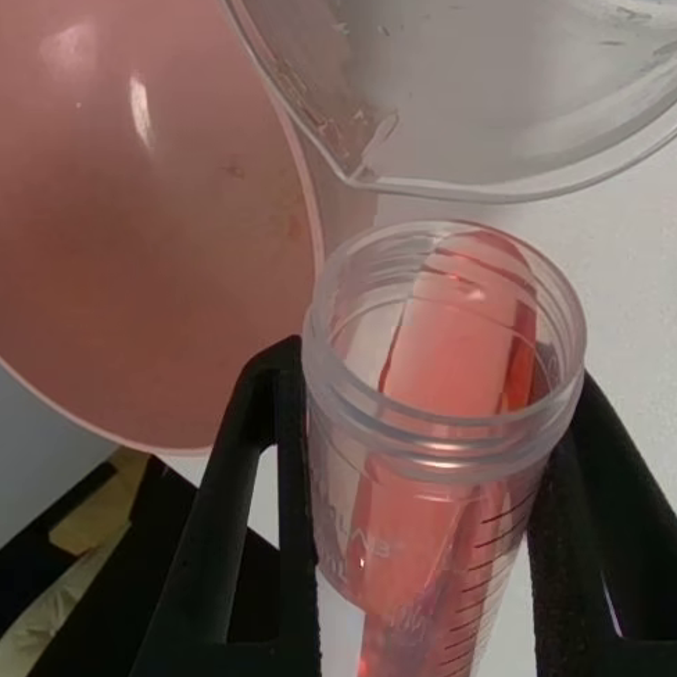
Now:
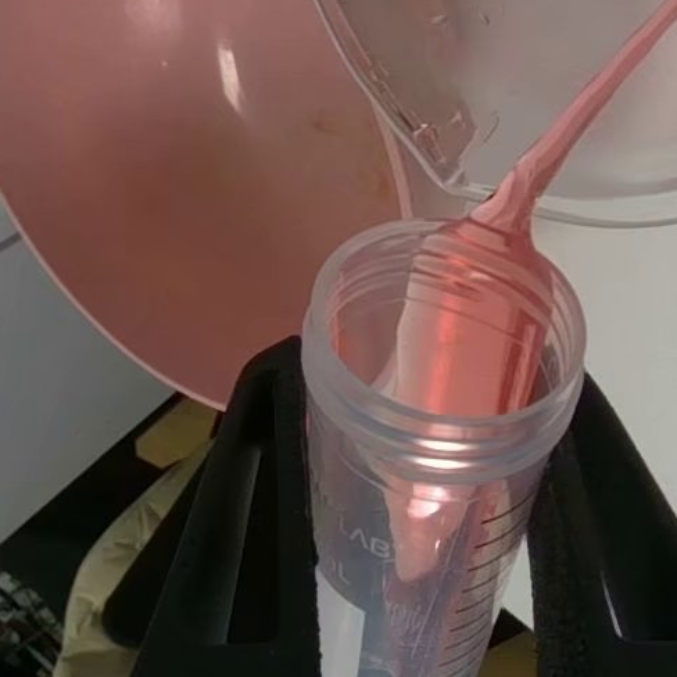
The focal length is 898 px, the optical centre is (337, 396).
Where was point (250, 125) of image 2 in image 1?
[163, 171]
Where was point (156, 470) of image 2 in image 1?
[69, 557]
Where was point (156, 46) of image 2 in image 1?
[70, 89]
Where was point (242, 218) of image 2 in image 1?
[156, 261]
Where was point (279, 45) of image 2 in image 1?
[193, 91]
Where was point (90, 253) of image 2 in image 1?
[2, 293]
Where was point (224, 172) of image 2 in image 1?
[138, 217]
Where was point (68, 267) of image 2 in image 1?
out of view
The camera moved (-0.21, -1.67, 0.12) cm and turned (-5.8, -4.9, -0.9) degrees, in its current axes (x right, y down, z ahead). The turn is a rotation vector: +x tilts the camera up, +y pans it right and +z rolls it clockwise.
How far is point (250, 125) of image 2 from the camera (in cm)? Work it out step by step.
Same point in image 1: (163, 171)
Lens distortion: small
Without the rotation = (163, 171) rotated by (5.8, 4.9, 0.9) degrees = (242, 73)
Parallax in y = 73 − 125 = -52 px
Pixels from centre = 73 − 396 = -323 px
Depth = (focal length × move down − pixels from centre × move ahead) / parallax = (898 × (-1.67) − (-323) × 0.12) / (-52) = (-1499.66 − (-38.76)) / (-52) = -1460.9 / (-52) = 28.1 cm
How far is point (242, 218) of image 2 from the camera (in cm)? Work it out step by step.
Same point in image 1: (156, 261)
Lens distortion: small
Without the rotation = (156, 261) rotated by (5.8, 4.9, 0.9) degrees = (235, 166)
Parallax in y = 166 − 218 = -52 px
Pixels from centre = 166 − 396 = -230 px
Depth = (focal length × move down − pixels from centre × move ahead) / parallax = (898 × (-1.67) − (-230) × 0.12) / (-52) = (-1499.66 − (-27.6)) / (-52) = -1472.06 / (-52) = 28.3 cm
